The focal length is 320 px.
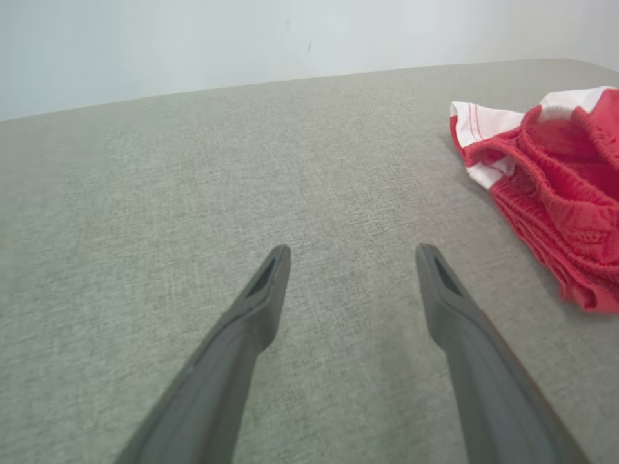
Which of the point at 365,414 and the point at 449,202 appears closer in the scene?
the point at 365,414

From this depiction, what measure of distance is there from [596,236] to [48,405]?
0.808 feet

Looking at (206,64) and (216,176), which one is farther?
(206,64)

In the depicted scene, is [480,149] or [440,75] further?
[440,75]

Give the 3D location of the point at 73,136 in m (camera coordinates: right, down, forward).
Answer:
(-0.182, -0.074, 0.260)

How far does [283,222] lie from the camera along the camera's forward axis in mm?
174

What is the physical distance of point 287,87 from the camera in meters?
0.34

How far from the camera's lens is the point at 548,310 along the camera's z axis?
134mm

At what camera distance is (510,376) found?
5.7 centimetres

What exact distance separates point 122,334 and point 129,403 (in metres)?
0.03

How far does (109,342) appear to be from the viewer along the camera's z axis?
0.13 metres

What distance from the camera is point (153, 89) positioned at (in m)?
0.50

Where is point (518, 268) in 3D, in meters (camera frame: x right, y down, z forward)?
(0.109, 0.019, 0.149)

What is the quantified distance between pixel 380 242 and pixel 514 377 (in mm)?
109

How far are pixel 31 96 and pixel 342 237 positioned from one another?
53.5cm

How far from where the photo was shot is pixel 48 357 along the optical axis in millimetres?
129

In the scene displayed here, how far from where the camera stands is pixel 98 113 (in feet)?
0.98
